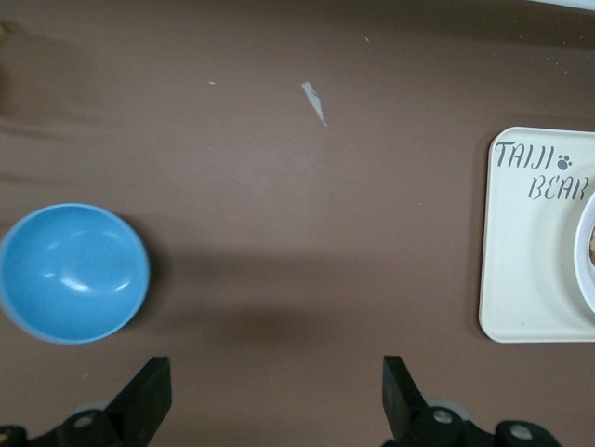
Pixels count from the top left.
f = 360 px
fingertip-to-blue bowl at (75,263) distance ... 12.3 in
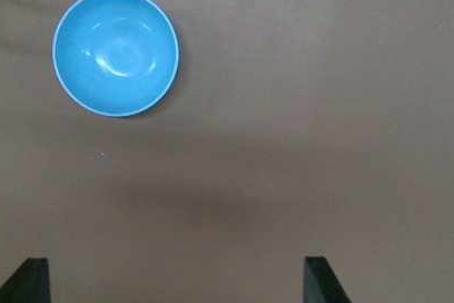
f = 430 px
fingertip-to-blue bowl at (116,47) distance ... 14.5 in
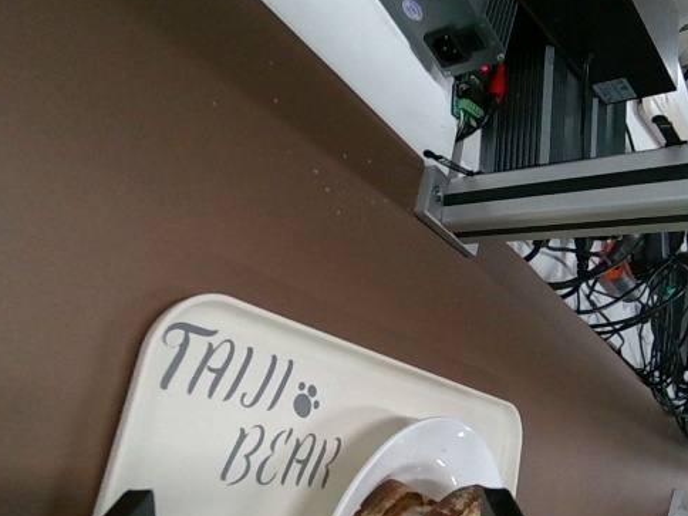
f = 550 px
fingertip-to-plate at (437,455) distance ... 9.6 in
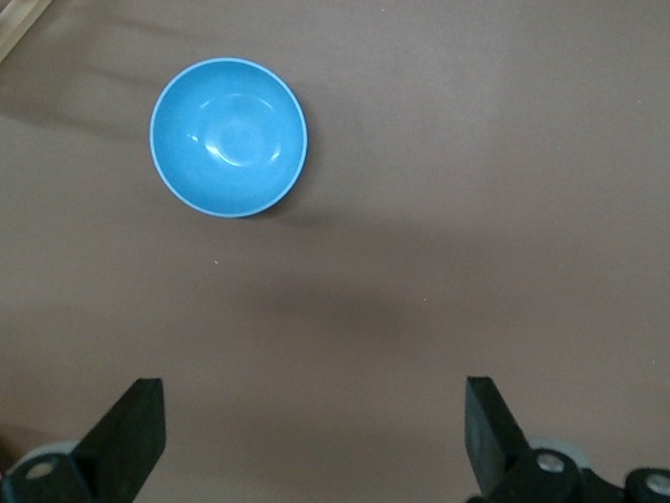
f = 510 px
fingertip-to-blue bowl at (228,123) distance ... 13.7 in
